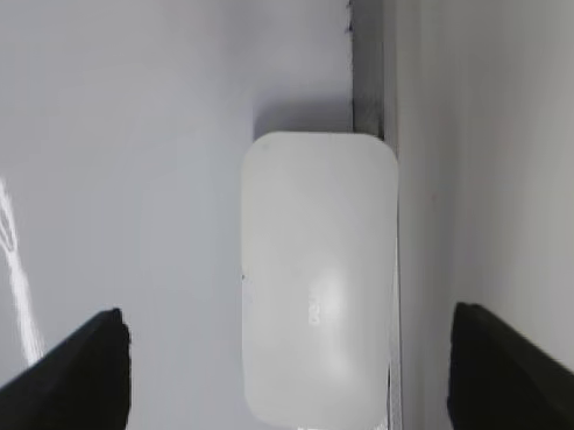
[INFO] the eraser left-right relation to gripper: right
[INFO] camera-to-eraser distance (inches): 9.5
